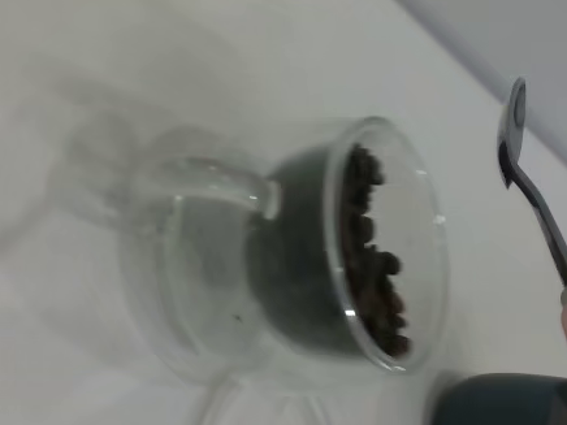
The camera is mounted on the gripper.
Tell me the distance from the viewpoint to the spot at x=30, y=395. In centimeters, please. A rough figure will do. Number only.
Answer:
24
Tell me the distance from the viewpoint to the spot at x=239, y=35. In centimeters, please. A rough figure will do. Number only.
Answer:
36
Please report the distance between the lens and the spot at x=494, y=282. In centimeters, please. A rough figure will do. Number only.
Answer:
56
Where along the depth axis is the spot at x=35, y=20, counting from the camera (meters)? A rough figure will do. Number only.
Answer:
0.27
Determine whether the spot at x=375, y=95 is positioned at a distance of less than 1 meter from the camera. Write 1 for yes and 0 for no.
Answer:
1
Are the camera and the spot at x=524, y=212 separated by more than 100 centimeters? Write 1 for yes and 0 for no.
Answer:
0
